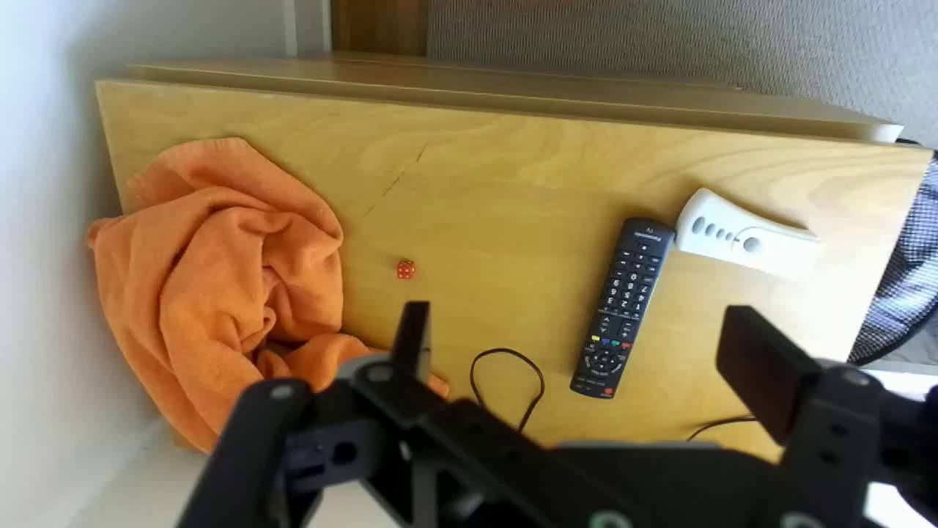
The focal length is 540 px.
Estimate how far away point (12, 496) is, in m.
0.57
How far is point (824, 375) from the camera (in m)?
0.12
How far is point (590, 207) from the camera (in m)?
0.54
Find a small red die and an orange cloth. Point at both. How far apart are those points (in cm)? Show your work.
Small red die: pixel (405, 266), depth ≈ 58.8 cm
Orange cloth: pixel (216, 262), depth ≈ 52.0 cm
Difference in the image plane ≈ 17.4 cm
Depth difference = 58.8 - 52.0 = 6.8 cm
Straight-line distance = sqrt(difference in the image plane^2 + depth difference^2) = sqrt(17.4^2 + 6.8^2) = 18.7 cm
